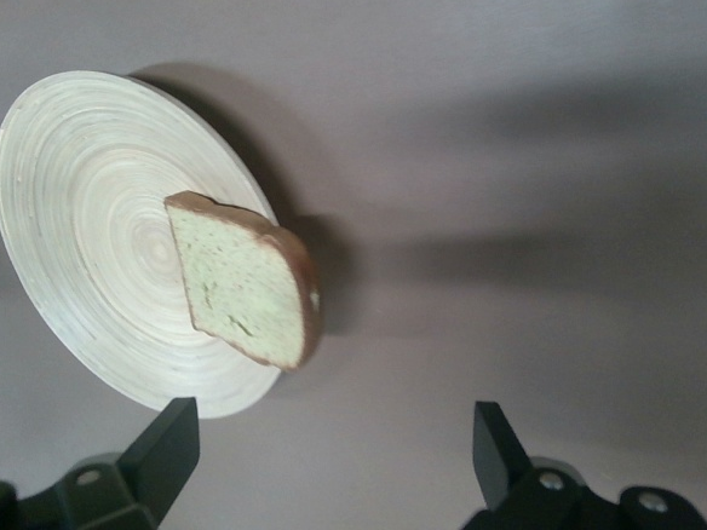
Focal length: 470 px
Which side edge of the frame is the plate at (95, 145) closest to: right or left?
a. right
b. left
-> b
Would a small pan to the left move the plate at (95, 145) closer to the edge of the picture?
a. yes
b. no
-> b
